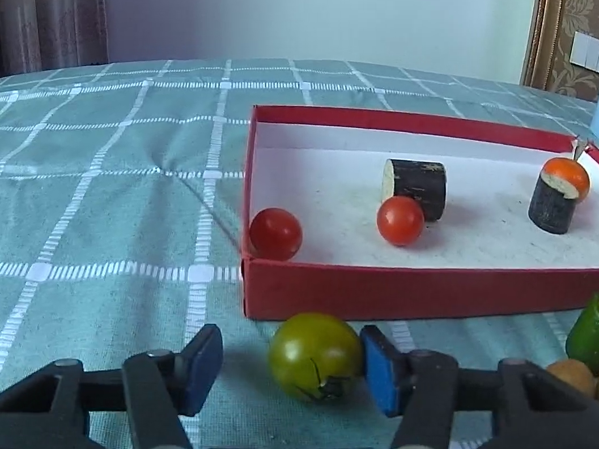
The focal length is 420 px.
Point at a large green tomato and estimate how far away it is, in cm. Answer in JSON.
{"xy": [314, 356], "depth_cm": 12.8}
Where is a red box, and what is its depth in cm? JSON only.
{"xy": [417, 290], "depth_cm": 17.0}
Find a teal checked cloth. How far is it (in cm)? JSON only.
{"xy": [77, 214], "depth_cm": 23.5}
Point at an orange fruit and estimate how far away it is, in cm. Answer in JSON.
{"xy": [572, 174], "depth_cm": 27.1}
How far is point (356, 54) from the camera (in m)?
1.074
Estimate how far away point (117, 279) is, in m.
0.191
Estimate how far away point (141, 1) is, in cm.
104.9
